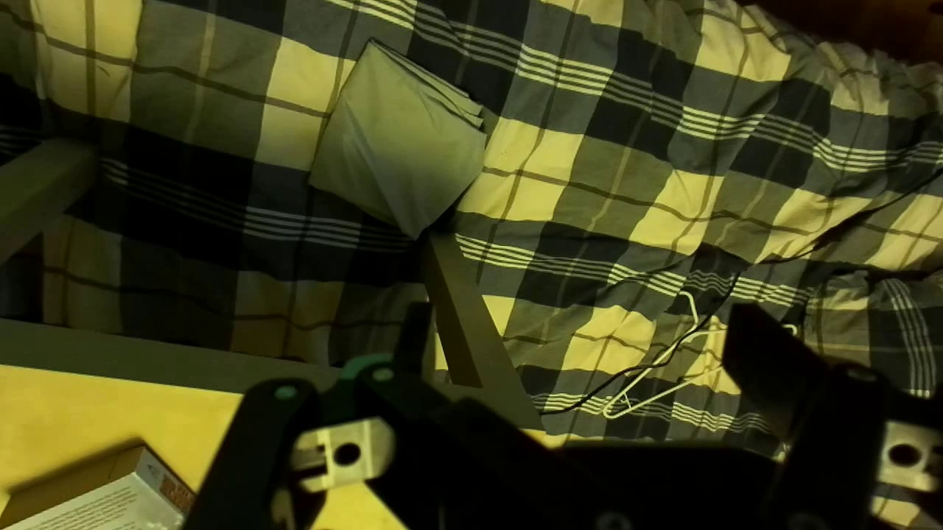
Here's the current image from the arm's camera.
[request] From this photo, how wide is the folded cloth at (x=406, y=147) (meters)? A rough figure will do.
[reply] I'd estimate 0.20 meters.
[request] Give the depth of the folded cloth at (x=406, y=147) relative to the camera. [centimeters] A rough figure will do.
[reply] The camera is 71 centimeters from the folded cloth at (x=406, y=147).
